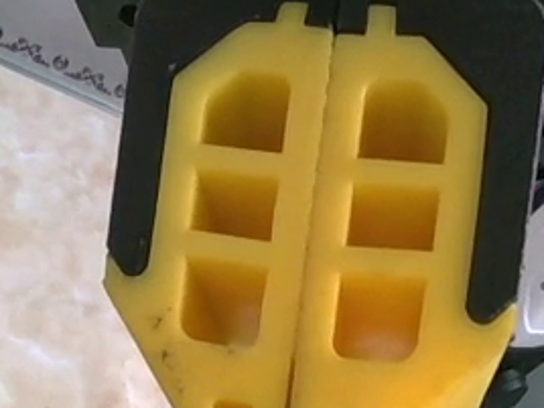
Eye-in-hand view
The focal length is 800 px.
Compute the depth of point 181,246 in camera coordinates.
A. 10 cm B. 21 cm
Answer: A
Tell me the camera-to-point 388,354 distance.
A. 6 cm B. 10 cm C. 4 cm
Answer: B
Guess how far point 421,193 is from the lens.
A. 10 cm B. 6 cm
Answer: A
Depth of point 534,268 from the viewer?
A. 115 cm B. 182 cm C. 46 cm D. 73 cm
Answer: C
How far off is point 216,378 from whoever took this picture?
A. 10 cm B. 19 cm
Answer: A
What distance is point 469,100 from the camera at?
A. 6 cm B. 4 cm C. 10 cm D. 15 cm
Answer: C
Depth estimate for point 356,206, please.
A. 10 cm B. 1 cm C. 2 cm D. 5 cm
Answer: A
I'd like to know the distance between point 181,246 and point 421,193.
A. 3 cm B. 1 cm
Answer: A
